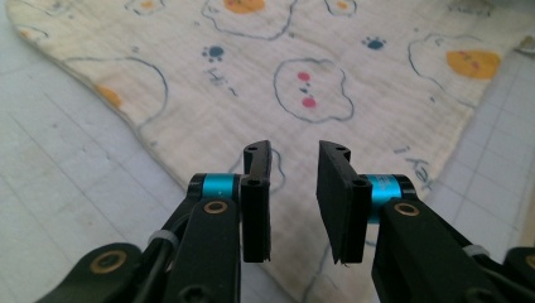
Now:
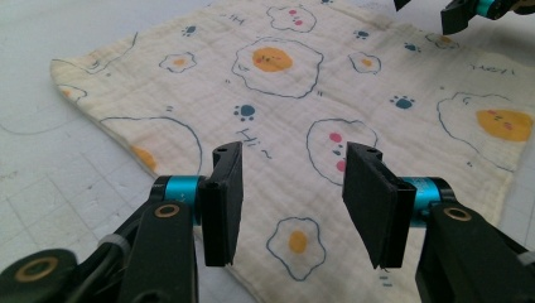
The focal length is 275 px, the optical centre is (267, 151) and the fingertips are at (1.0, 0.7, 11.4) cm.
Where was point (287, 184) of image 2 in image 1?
[251, 119]
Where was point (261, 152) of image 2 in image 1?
[228, 90]
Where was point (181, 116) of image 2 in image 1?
[147, 57]
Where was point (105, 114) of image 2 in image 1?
[68, 55]
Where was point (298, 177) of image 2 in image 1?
[263, 112]
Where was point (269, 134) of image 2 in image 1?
[237, 73]
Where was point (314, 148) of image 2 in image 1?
[281, 86]
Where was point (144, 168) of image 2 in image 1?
[110, 107]
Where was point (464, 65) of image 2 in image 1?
[441, 7]
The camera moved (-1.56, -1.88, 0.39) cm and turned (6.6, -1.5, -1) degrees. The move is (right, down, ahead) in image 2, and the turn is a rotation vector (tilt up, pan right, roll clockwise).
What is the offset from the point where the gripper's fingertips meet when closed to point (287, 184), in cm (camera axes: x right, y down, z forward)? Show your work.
Same point in image 1: (251, 119)
Lens distortion: small
Without the rotation = (251, 119) rotated by (-6.6, 1.5, 1) degrees = (259, 151)
Shift in y = 151 - 184 = -33 px
Pixels from centre = 151 - 151 = 0 px
Depth = (focal length * move down - pixels from centre * move ahead) / shift = (275 * (-1.88) - 0 * 0.39) / (-33) = (-517 - 0) / (-33) = -517 / (-33) = 15.7 cm
Right of the camera = (x - centre x) * depth / focal length = (287 - 267) * 15.7 / 275 = 1.1 cm
Down from the camera = (y - centre y) * depth / focal length = (184 - 151) * 15.7 / 275 = 1.9 cm
Offset = (right, down, depth) - fingertips = (1.1, 1.9, 15.7) - (1.0, 0.7, 11.4) = (0.1, 1.2, 4.3) cm
Between the fingers? no
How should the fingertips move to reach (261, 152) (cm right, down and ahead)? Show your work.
Same point in image 1: (228, 90)
Lens distortion: small
Without the rotation = (228, 90) rotated by (-6.6, 1.5, 1) degrees = (237, 122)
Shift in y = 122 - 152 = -30 px
Pixels from centre = 122 - 151 = -29 px
Depth = (focal length * move down - pixels from centre * move ahead) / shift = (275 * (-1.88) - (-29) * 0.39) / (-30) = (-517 - (-11.31)) / (-30) = -505.69 / (-30) = 16.9 cm
Right of the camera = (x - centre x) * depth / focal length = (261 - 267) * 16.9 / 275 = -0.4 cm
Down from the camera = (y - centre y) * depth / focal length = (152 - 151) * 16.9 / 275 = 0.1 cm
Offset = (right, down, depth) - fingertips = (-0.4, 0.1, 16.9) - (1.0, 0.7, 11.4) = (-1.4, -0.6, 5.5) cm
Between the fingers? no
